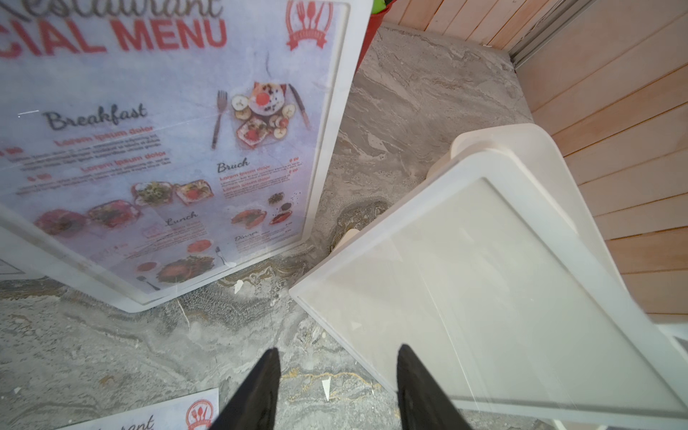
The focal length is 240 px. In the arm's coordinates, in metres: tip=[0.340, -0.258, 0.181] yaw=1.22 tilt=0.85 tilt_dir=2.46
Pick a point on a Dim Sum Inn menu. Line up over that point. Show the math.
Dim Sum Inn menu: pixel (166, 102)
Spot straight below the gripper: (280, 325)
Offset right in the image ≈ -0.073 m
Offset up in the image ≈ 0.085 m
Image right, in the arm's axes = (cos(yaw), sin(yaw)) = (cos(1.22), sin(1.22)) = (0.344, 0.939)
Image up, in the arm's axes = (-sin(yaw), cos(yaw)) = (-0.939, 0.344)
Move = offset right × image right + offset up × image up = -0.073 × (0.344, 0.939) + 0.085 × (-0.939, 0.344) = (-0.105, -0.039) m
Goal = tip + move = (0.340, -0.258) + (-0.105, -0.039) = (0.235, -0.297) m
Length of the move = √((-0.105)² + (-0.039)²) = 0.112 m
Lined up before the move (within 0.02 m)? 0.112 ≥ 0.02, so no
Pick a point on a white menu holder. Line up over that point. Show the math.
White menu holder: pixel (478, 275)
Spot straight below the gripper: (280, 325)
Offset right in the image ≈ 0.068 m
Offset up in the image ≈ 0.030 m
Image right, in the arm's axes = (cos(yaw), sin(yaw)) = (cos(1.22), sin(1.22)) = (0.344, 0.939)
Image up, in the arm's axes = (-sin(yaw), cos(yaw)) = (-0.939, 0.344)
Move = offset right × image right + offset up × image up = 0.068 × (0.344, 0.939) + 0.030 × (-0.939, 0.344) = (-0.005, 0.074) m
Goal = tip + move = (0.340, -0.258) + (-0.005, 0.074) = (0.335, -0.184) m
Length of the move = √((-0.005)² + 0.074²) = 0.074 m
Lined up before the move (within 0.02 m)? 0.074 ≥ 0.02, so no
